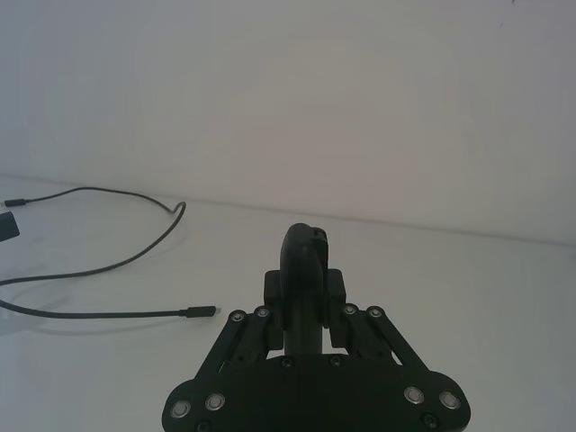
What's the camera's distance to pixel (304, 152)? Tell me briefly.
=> Estimated at 53.9cm.
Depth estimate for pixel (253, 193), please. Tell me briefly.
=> Looks like 58.7cm.
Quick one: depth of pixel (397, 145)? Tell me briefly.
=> Looks like 50.9cm.
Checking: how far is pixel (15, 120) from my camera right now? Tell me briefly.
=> Depth: 59.8cm.
